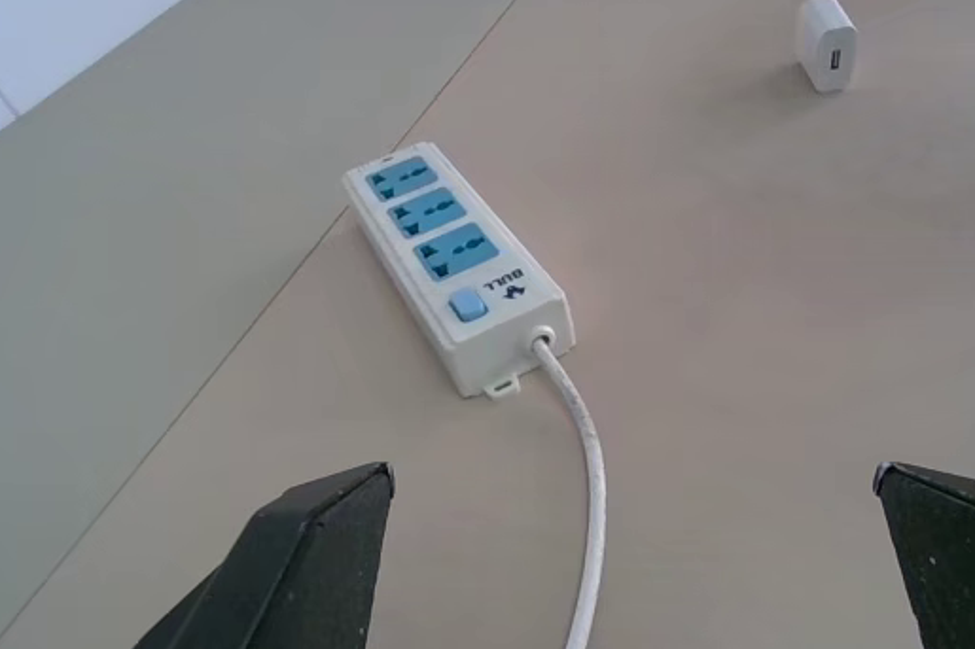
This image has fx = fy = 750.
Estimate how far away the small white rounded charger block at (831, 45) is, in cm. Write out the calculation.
True size ≈ 3.7 cm
Endpoints: (797, 45), (856, 45)
Size in the image = 856 − 797 = 59 px
Depth = focal length × true size ÷ size in the image = 750 × 3.7 ÷ 59 = 47.0 cm
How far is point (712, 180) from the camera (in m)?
0.409
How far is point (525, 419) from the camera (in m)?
0.321
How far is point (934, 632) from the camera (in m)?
0.090
